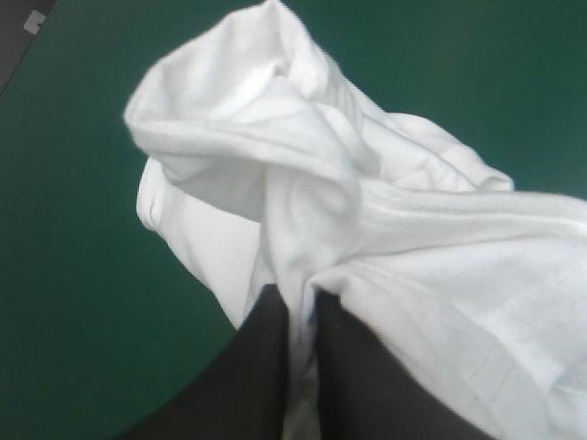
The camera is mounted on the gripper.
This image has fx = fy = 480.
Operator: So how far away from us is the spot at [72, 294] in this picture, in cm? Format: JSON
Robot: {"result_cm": 37.2}
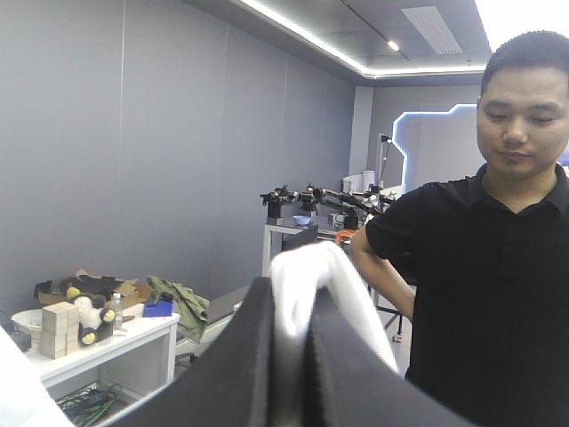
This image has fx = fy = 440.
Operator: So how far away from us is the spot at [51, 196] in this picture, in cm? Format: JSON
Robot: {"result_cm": 259.8}
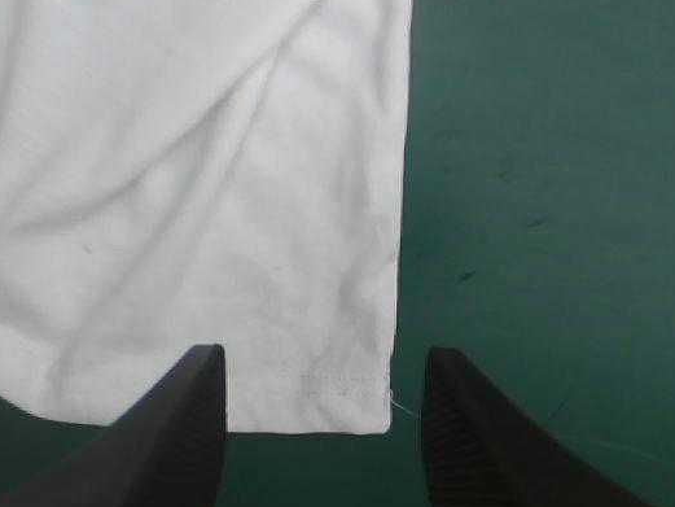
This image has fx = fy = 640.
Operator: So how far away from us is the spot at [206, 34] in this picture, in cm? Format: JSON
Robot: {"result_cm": 22.4}
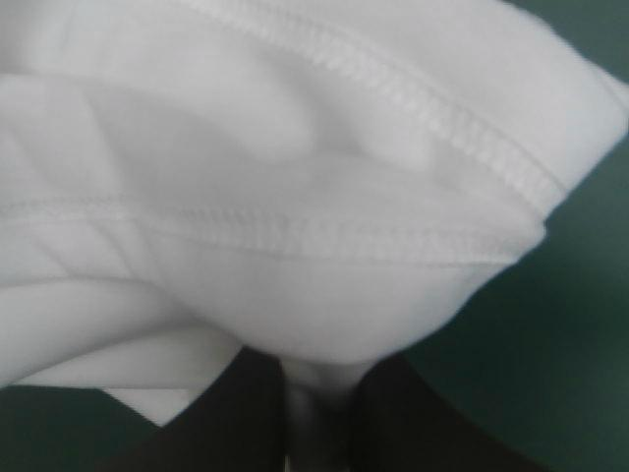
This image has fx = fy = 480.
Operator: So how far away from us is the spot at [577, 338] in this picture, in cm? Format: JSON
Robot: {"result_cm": 11.2}
